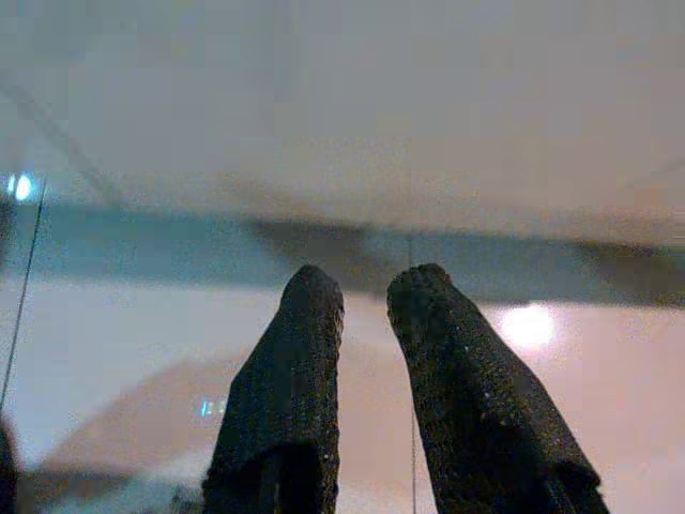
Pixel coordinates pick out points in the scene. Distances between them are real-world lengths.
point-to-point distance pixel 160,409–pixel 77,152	0.34 meters.
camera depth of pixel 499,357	0.07 meters.
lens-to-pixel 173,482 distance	0.56 meters.
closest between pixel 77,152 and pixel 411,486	Pixel 77,152.
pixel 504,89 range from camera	0.29 meters.
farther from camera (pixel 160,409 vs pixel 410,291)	Pixel 160,409.
